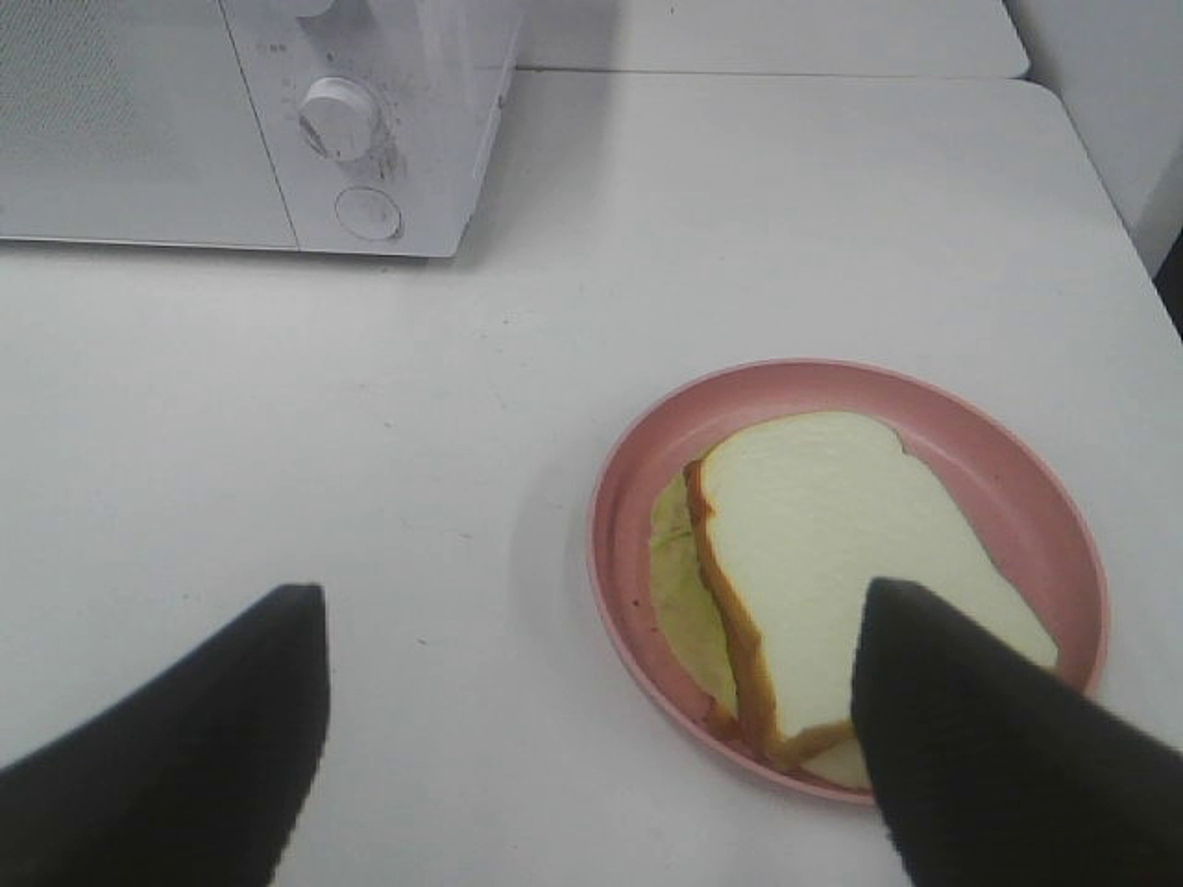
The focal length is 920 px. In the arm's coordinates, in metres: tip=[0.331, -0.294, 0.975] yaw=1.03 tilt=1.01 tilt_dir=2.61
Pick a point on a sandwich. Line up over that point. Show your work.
Sandwich: pixel (814, 553)
Spot straight below the gripper: below the image
Gap right in the image ≈ 0.086 m
Gap up in the image ≈ 0.118 m
Image right, in the arm's axes = (cos(yaw), sin(yaw)) = (cos(1.03), sin(1.03)) = (0.515, 0.857)
Image up, in the arm's axes = (-sin(yaw), cos(yaw)) = (-0.857, 0.515)
Move = gap right · image right + gap up · image up = 0.086 · (0.515, 0.857) + 0.118 · (-0.857, 0.515) = (-0.057, 0.134) m
Goal = tip + move = (0.331, -0.294) + (-0.057, 0.134) = (0.274, -0.160) m
Distance to move = √((-0.057)² + 0.134²) = 0.146 m
Lined up already (within 0.02 m)? 0.146 ≥ 0.02, so no
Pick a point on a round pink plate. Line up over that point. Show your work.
Round pink plate: pixel (1034, 499)
Spot straight below the gripper: below the image
Gap right in the image ≈ 0.198 m
Gap up in the image ≈ 0.164 m
Image right, in the arm's axes = (cos(yaw), sin(yaw)) = (cos(1.03), sin(1.03)) = (0.515, 0.857)
Image up, in the arm's axes = (-sin(yaw), cos(yaw)) = (-0.857, 0.515)
Move = gap right · image right + gap up · image up = 0.198 · (0.515, 0.857) + 0.164 · (-0.857, 0.515) = (-0.039, 0.254) m
Goal = tip + move = (0.331, -0.294) + (-0.039, 0.254) = (0.292, -0.040) m
Distance to move = √((-0.039)² + 0.254²) = 0.257 m
Lined up already (within 0.02 m)? 0.257 ≥ 0.02, so no
